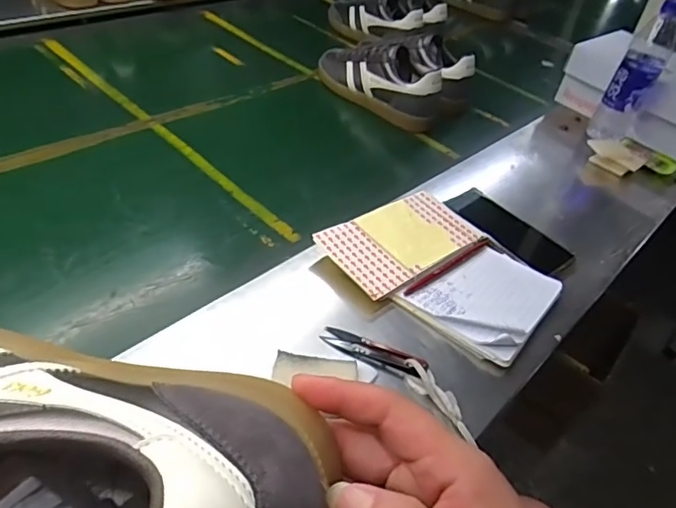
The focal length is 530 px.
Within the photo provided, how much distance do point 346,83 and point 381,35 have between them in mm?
246

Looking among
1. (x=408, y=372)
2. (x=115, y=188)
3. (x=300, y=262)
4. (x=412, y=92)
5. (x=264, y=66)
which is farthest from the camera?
(x=264, y=66)

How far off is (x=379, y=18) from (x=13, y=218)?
0.83m

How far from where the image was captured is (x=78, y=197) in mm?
650

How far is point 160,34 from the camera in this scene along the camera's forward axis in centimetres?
113.9

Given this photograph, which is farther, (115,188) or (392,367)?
(115,188)

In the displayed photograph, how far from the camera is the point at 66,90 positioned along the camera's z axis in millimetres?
1035

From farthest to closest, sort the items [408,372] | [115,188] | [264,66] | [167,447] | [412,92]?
[264,66] → [412,92] → [115,188] → [408,372] → [167,447]

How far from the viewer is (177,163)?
2.398ft

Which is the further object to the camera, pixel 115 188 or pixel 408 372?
pixel 115 188

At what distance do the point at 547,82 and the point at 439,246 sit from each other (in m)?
0.69

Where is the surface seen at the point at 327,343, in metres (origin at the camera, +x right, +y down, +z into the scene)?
(-0.010, 0.086, 0.502)

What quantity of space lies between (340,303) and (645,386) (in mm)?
988

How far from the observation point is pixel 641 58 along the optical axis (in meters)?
0.82

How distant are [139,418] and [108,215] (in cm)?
52.7

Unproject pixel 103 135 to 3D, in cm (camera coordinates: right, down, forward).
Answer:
(-33.8, -17.0, 76.0)

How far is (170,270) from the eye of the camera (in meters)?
0.59

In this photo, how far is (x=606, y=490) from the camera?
1.18 m

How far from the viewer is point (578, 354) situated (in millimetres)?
1253

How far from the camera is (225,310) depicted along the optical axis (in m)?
0.52

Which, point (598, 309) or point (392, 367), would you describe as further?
point (598, 309)

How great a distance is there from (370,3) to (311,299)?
83.1 centimetres

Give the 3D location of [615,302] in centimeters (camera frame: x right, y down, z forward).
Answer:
(59.6, 10.4, 112.9)
